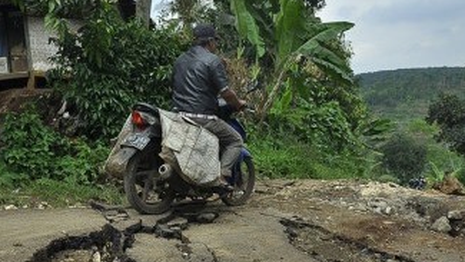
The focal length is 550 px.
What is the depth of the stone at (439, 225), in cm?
547.3
